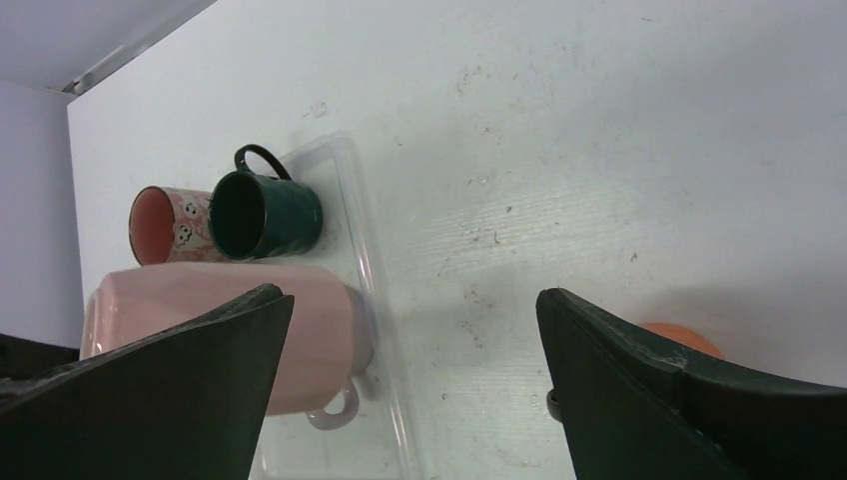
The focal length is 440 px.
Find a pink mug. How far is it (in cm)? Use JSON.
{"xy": [169, 210], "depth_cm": 46.8}
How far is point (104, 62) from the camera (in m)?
0.737
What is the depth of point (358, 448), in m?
0.458
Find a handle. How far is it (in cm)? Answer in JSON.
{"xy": [260, 150], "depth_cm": 46.7}
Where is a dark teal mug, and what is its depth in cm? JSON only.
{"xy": [266, 204], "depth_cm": 40.6}
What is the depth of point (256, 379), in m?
0.121
